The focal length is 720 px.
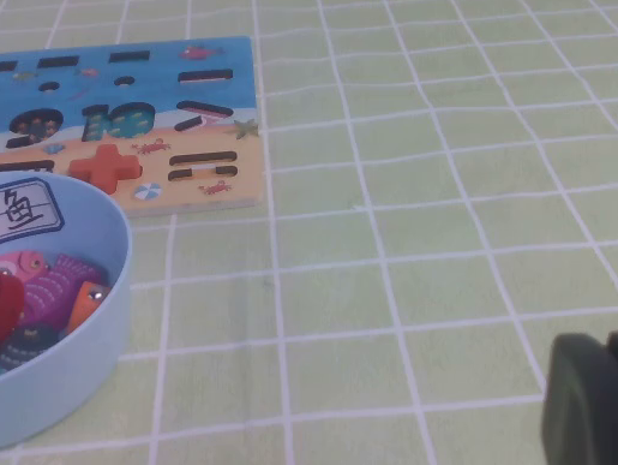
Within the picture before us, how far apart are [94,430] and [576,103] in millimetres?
308

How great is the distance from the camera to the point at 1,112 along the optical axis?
424 millimetres

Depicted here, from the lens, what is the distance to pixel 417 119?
0.407m

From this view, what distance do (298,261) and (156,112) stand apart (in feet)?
0.487

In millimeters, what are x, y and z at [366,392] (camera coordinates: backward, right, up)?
(-269, 21, -60)

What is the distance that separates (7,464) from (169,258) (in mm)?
110

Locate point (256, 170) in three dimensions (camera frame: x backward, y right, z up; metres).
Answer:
(-0.371, -0.027, 0.032)

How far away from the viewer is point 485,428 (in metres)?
0.254

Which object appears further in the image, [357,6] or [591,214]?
[357,6]

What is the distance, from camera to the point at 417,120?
0.407 metres

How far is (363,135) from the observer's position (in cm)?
39.8

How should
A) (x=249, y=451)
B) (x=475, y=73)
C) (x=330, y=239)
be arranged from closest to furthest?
1. (x=249, y=451)
2. (x=330, y=239)
3. (x=475, y=73)

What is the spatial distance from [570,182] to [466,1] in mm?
213

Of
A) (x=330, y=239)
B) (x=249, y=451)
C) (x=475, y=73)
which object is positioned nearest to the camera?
(x=249, y=451)

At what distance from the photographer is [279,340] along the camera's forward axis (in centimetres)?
29.1

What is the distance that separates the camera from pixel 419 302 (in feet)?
0.993

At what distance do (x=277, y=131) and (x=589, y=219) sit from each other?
6.69 inches

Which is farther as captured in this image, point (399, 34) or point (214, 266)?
point (399, 34)

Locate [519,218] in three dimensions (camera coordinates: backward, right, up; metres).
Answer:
(-0.340, 0.099, 0.007)

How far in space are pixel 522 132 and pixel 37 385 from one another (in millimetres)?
275

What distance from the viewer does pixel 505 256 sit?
32.1 centimetres

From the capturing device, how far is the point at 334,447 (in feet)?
0.827
